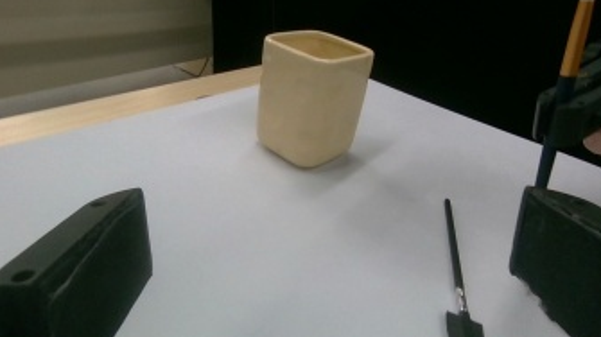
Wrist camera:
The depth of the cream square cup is 33 centimeters.
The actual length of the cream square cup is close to 14 centimeters.
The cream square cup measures 10 centimeters across.
